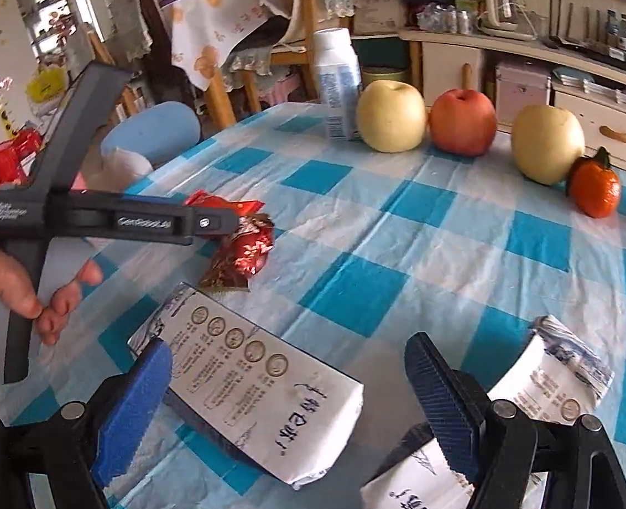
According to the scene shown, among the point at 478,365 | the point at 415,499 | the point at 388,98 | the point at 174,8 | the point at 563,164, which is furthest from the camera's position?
the point at 174,8

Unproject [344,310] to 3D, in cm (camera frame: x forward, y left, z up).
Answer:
(21.4, -2.0, -3.5)

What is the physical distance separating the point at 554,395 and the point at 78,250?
0.905 feet

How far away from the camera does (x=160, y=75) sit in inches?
55.19

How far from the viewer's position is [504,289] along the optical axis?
201 millimetres

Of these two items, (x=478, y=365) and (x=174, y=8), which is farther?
(x=174, y=8)

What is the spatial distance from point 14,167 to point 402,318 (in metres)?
3.247

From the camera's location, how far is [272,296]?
231 millimetres

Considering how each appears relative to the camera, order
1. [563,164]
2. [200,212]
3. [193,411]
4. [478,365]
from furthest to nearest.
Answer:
[563,164] > [200,212] > [478,365] > [193,411]

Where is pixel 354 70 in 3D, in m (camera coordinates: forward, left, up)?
(0.335, -0.049, 0.203)

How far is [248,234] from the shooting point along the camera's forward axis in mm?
245

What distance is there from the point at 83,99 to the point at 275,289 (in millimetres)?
175

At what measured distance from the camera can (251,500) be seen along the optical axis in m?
0.132

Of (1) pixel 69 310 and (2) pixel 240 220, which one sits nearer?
(1) pixel 69 310

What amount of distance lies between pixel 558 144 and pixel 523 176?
59mm

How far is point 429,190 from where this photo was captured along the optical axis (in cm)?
29.5

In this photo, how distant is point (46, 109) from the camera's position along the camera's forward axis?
7.354 ft

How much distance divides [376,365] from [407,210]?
145 mm

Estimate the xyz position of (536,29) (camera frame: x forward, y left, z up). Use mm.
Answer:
(950, -959, 922)

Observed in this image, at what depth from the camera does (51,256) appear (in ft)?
0.529

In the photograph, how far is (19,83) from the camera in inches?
76.98

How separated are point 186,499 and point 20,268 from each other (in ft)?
0.504

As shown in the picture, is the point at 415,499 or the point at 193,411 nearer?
the point at 415,499
